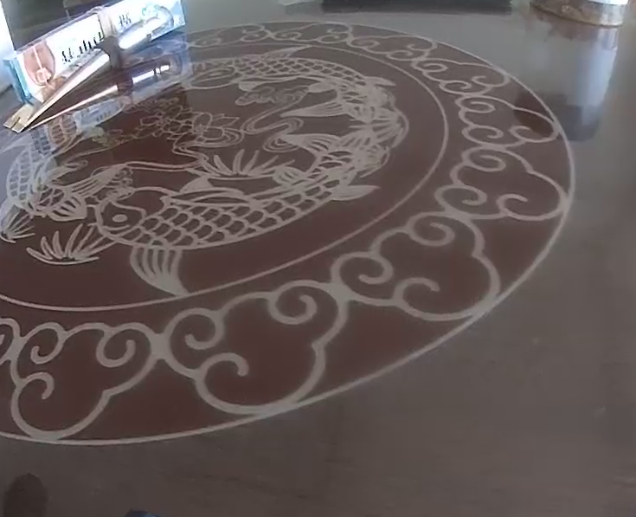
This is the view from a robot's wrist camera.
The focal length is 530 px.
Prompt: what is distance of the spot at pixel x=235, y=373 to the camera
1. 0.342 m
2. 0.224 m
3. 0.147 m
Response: 3

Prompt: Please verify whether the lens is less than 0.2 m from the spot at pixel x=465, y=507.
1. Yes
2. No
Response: 1

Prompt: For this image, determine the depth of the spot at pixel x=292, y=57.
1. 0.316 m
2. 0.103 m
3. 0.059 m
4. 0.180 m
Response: 1

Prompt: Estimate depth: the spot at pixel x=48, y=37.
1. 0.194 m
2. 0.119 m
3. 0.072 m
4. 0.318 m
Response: 4

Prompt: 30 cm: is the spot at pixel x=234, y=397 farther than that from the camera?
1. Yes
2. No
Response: 2

